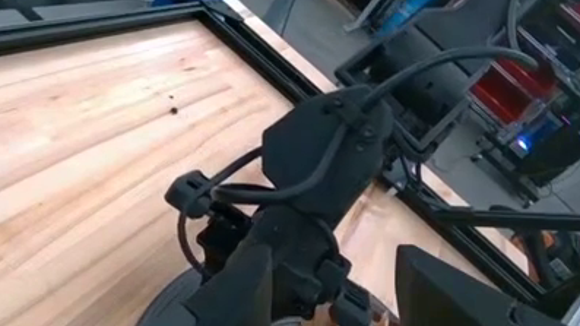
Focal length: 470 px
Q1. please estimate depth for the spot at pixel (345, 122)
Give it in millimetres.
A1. 261

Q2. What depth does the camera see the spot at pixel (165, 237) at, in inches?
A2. 16.9

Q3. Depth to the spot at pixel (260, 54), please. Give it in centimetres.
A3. 78.9

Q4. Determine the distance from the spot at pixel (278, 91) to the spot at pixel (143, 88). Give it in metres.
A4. 0.254

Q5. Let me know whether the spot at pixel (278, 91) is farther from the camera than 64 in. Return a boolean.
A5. False

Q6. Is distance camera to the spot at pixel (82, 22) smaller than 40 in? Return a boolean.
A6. True

